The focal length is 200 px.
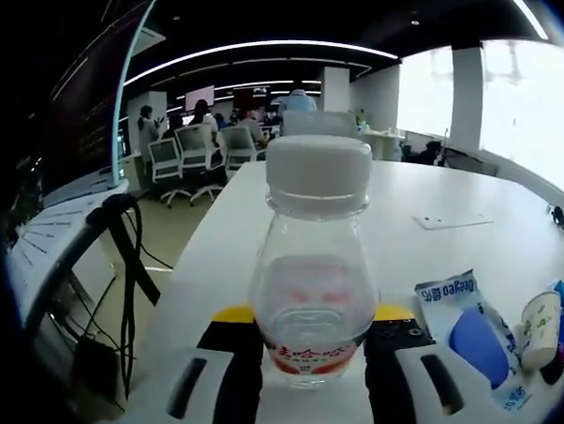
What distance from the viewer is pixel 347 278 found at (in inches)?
2.59

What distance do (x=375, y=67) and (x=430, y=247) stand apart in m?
5.768

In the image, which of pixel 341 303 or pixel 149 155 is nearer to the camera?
pixel 341 303

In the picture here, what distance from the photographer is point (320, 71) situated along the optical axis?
4.678 meters

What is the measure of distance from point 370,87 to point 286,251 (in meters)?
6.090

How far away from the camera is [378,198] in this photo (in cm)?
44.5

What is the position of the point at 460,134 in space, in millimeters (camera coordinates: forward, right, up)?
(1828, 2522, 1189)

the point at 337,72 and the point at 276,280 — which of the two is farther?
the point at 337,72

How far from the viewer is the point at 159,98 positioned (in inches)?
147.11

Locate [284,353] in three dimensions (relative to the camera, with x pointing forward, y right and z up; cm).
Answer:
(7.4, -0.1, -6.4)

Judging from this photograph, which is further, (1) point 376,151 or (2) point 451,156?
(1) point 376,151

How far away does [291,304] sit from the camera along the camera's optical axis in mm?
66

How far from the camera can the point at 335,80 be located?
4540mm

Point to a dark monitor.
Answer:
(91, 102)

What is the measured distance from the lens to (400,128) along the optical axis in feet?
11.253

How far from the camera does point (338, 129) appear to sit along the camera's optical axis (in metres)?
1.043

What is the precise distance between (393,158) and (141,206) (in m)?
3.757

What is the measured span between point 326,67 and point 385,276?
597.1 cm
